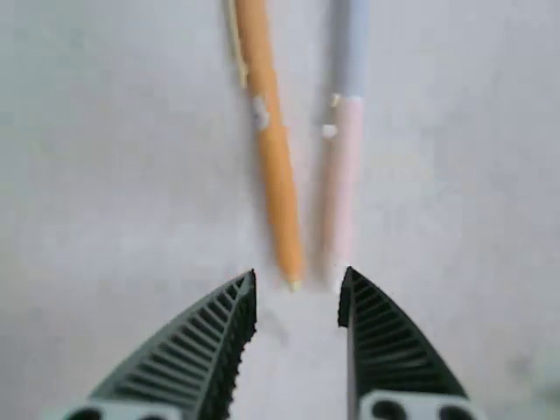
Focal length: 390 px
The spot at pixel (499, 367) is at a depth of 0.182 meters.
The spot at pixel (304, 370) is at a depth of 0.177 meters.
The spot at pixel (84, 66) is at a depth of 0.170 meters.
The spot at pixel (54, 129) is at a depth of 0.169 meters.
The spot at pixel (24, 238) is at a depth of 0.169 meters.
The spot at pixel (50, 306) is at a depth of 0.170 meters.
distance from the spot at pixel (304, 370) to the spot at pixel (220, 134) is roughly 0.111 meters
